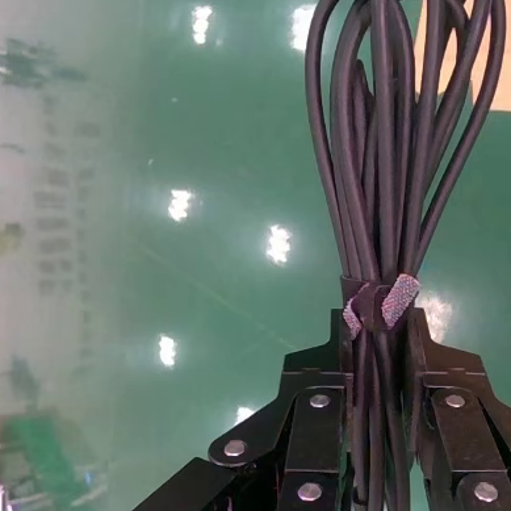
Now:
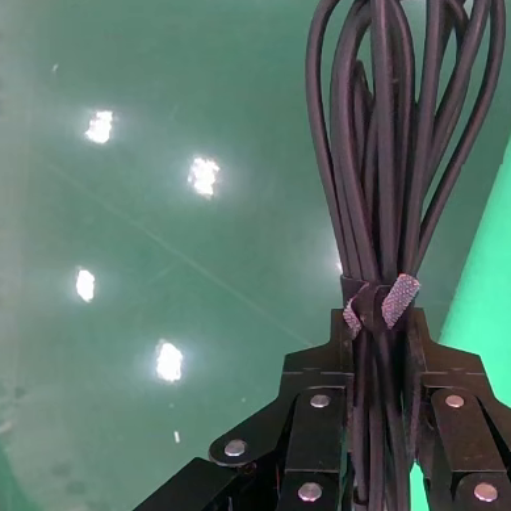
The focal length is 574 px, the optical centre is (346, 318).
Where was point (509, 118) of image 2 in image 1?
out of view
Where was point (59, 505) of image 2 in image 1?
out of view
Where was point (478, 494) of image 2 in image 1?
on the gripper
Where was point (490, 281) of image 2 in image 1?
out of view
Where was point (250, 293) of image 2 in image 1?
hidden
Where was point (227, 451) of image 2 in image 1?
on the gripper
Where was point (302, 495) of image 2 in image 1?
on the gripper
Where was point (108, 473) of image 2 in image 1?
out of view
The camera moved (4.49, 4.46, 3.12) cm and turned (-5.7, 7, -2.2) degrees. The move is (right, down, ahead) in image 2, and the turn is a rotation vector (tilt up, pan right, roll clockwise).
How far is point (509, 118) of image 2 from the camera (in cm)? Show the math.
In image 1: out of view, so can't triangulate
Estimated depth ≈ 40.6 cm
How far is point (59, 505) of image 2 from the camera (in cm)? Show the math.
In image 1: out of view, so can't triangulate
Estimated depth ≈ 114.0 cm
